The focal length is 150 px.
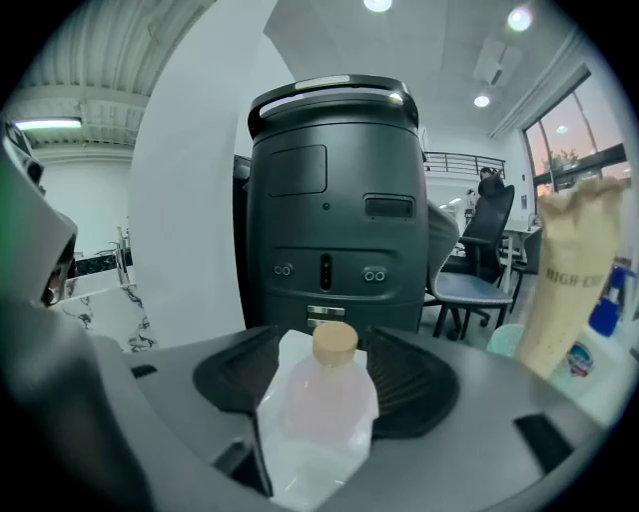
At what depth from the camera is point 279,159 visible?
1.140 ft

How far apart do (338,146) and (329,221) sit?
181 mm

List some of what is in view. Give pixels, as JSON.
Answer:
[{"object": "tan cap", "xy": [334, 342]}, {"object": "tan pouch", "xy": [571, 280]}]

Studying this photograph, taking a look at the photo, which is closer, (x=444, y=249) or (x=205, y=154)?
(x=205, y=154)

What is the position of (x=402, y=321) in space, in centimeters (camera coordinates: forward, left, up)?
(34.9, -22.1, -18.4)

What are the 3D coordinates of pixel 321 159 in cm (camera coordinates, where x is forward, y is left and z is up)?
(32.0, -0.6, 21.6)

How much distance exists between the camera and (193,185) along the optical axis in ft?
0.824

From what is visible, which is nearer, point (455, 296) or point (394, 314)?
point (394, 314)

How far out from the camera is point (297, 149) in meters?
0.331

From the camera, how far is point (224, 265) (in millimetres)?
341

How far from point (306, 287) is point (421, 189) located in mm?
382

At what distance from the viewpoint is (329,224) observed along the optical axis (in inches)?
13.28

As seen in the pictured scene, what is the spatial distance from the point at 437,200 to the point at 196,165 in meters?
6.612

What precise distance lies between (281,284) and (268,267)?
0.193 feet

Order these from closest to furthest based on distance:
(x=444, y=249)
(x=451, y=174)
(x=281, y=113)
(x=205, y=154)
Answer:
(x=205, y=154), (x=281, y=113), (x=444, y=249), (x=451, y=174)

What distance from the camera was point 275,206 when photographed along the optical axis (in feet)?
1.204

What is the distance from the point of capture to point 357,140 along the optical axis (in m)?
0.301

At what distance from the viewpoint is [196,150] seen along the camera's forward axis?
23.8 centimetres
